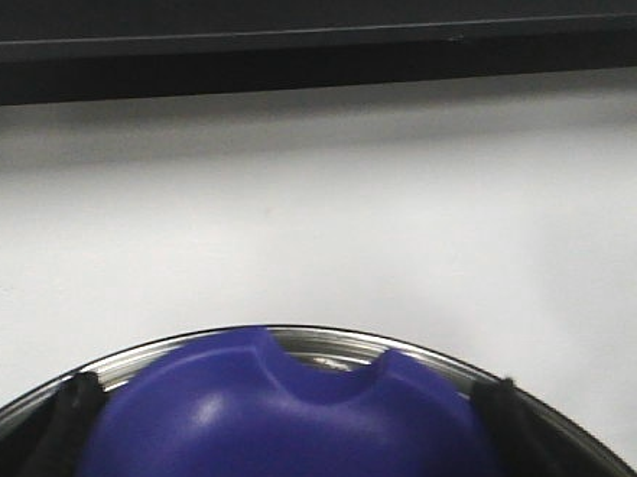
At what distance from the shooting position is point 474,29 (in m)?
0.272

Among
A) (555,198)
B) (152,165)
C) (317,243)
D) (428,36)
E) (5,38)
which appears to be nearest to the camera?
(5,38)

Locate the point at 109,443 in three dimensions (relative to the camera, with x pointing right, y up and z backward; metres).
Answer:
(-0.027, -0.027, -0.093)

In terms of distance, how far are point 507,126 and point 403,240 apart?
3.12 inches

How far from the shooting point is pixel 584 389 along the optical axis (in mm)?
453

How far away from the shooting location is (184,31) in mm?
251

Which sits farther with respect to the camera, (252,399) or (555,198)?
(555,198)

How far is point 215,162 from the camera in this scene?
0.338 m

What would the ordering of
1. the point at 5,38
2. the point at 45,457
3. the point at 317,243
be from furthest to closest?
the point at 317,243
the point at 5,38
the point at 45,457

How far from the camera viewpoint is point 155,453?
9.4 cm

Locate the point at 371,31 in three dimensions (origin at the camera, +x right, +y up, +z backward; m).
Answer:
(0.020, 0.077, -0.263)

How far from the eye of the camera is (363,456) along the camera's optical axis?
97 millimetres

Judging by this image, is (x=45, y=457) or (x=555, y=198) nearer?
(x=45, y=457)

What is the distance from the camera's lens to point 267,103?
1.095 feet

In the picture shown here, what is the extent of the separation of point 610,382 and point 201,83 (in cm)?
33.3

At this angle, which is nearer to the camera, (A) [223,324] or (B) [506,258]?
(A) [223,324]

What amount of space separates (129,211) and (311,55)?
0.128 meters

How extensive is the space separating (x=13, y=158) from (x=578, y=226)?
0.297 m

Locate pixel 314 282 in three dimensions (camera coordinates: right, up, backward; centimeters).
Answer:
(-0.2, -2.3, -37.7)

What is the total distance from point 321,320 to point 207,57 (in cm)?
18.1

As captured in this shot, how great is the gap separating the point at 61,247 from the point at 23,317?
40 millimetres

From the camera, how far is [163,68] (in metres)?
0.246

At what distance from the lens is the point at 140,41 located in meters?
0.240
